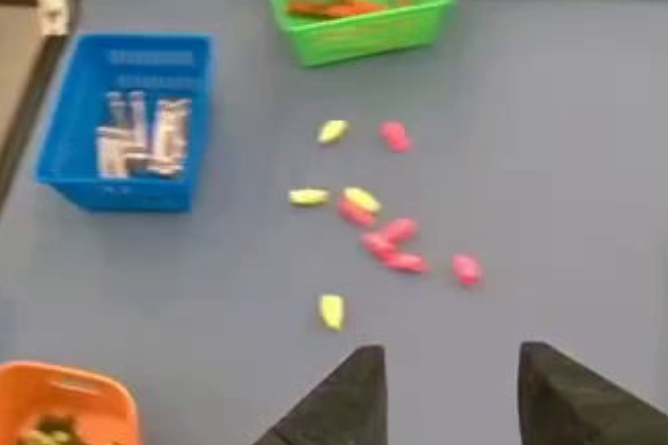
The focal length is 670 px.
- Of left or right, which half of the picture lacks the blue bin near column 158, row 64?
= right
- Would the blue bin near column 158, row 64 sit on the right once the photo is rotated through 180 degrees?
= yes
